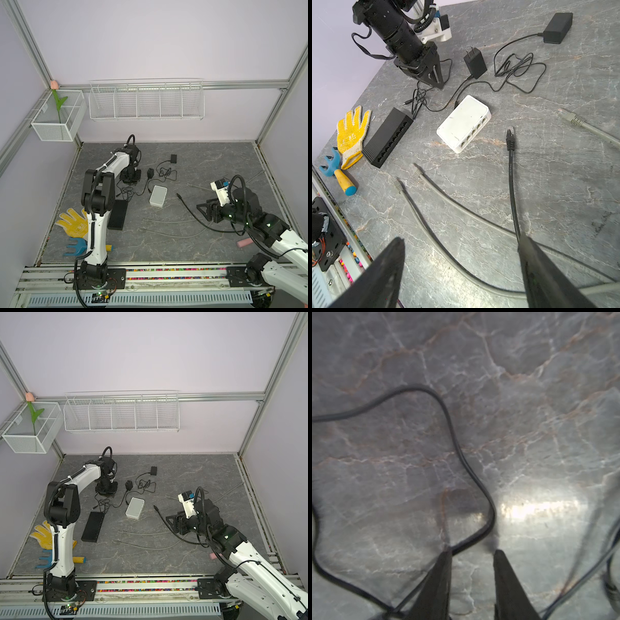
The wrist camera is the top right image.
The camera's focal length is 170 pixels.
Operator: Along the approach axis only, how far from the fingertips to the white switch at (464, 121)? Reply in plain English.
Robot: Along the gripper's pointing direction, the white switch at (464, 121) lies ahead of the fingertips by 267 mm.
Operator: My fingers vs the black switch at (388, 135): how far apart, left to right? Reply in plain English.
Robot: Laterally, the black switch at (388, 135) lies away from the gripper tips by 175 mm left.
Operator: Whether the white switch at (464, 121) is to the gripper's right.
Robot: yes
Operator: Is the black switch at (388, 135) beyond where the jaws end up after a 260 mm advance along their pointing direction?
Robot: yes
